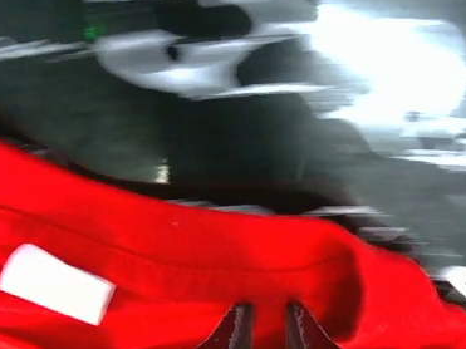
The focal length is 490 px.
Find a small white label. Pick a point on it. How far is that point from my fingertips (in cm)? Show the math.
Where the fingertips would meet: pixel (268, 314), depth ≈ 14.9 cm
Small white label: pixel (35, 276), depth ≈ 12.8 cm
Ahead = object depth - fingertip depth = 12.8 - 14.9 = -2.1 cm
Right of the fingertips ≈ -6.1 cm
Down from the fingertips ≈ -1.2 cm
Straight-line distance = √(ahead² + right² + down²) = √((-2.1)² + (-6.1)² + (-1.2)²) = 6.6 cm
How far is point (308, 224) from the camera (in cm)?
13.0
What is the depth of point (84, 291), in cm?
13.2
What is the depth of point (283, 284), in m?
0.142
